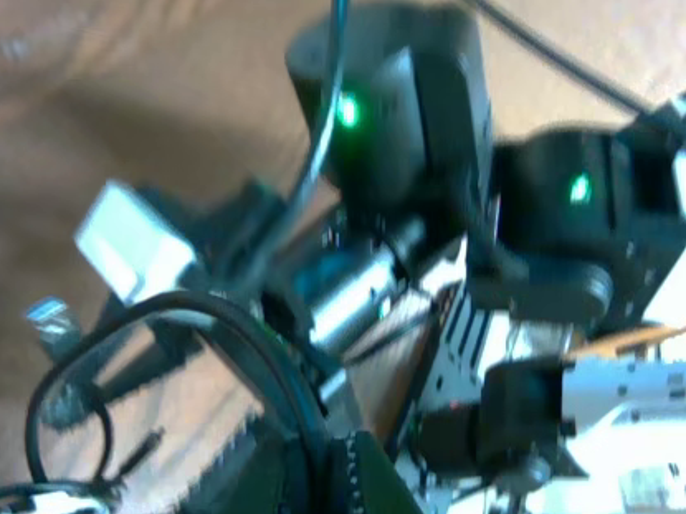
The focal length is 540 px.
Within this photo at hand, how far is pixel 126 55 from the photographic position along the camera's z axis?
0.448 metres

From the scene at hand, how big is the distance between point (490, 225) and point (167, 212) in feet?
0.439

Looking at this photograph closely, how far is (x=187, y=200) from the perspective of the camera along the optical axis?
17.14 inches

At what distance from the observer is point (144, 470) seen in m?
0.337

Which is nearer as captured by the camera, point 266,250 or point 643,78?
point 266,250

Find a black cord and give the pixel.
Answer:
[268,352]

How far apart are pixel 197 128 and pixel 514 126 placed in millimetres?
549

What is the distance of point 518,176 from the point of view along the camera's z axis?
239mm

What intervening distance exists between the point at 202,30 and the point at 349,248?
0.384 m

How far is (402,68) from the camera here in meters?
0.181

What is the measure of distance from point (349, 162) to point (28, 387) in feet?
0.812

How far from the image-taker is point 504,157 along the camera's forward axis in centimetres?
25.2

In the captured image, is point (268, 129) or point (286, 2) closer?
point (268, 129)

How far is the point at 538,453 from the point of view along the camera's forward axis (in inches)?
14.15

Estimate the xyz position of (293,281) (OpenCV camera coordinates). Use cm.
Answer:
(-2.1, 1.0, 22.2)

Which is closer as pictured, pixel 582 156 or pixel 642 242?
pixel 642 242

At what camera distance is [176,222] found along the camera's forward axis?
163mm

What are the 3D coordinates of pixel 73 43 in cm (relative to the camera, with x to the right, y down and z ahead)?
(-21.4, -16.9, 42.0)
